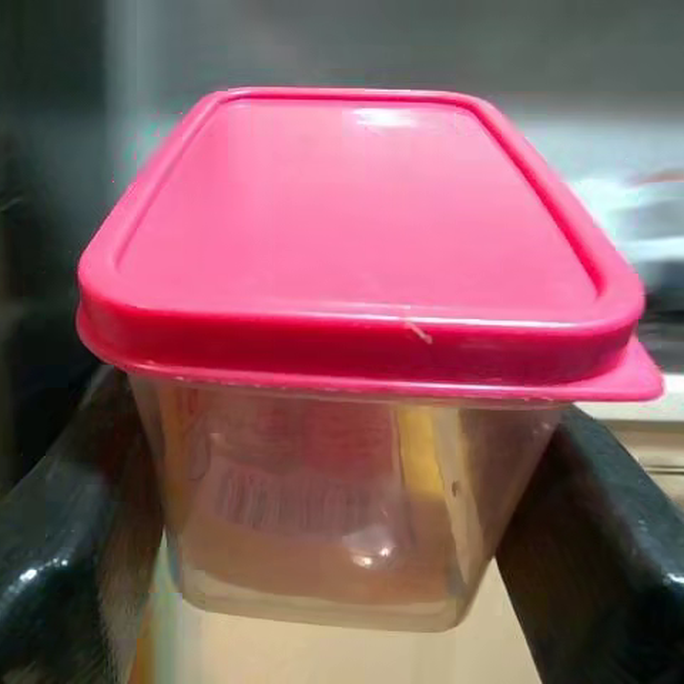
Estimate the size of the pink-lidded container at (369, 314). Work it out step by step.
Actual size ≈ 8.5 cm
Edges: (169, 542), (523, 140)
Size in the image = sqrt((523 - 169)^2 + (542 - 140)^2) = 536 px
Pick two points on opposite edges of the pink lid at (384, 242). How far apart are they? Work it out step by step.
Actual size ≈ 6.0 cm
Edges: (98, 233), (612, 250)
Size in the image = sqrt((612 - 98)^2 + (250 - 233)^2) = 514 px
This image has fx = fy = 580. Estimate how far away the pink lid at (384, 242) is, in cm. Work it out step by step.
Distance = focal length * actual size / size in the image = 580 * 6.0 / 514 = 6.8 cm
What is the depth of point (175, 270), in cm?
6.3
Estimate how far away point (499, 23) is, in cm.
85.9
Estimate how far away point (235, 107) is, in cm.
11.3
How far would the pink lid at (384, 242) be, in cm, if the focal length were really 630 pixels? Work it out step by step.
Distance = focal length * actual size / size in the image = 630 * 6.0 / 514 = 7.4 cm
